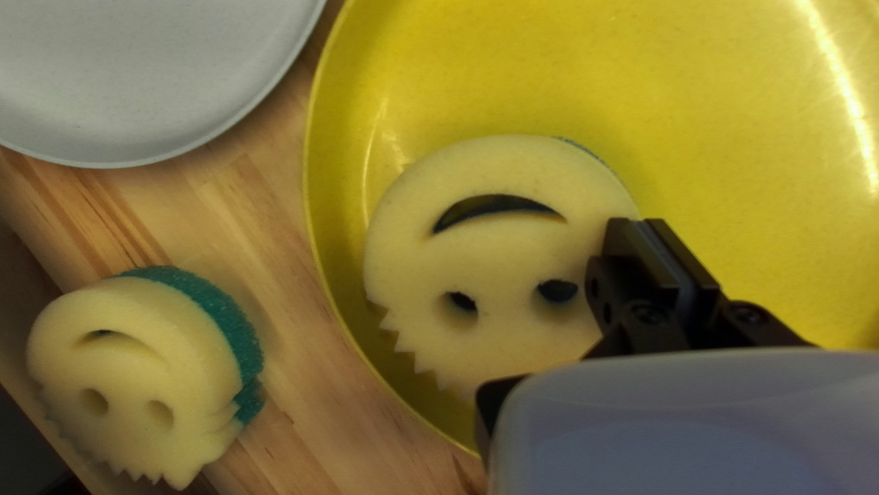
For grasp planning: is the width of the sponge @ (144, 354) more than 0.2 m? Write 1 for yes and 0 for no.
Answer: 0
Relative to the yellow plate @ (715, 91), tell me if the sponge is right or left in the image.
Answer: Left.
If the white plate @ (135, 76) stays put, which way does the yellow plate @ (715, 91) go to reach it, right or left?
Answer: Left.
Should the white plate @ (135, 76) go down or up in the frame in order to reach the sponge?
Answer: Down.
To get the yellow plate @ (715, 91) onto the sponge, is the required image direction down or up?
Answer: Down.
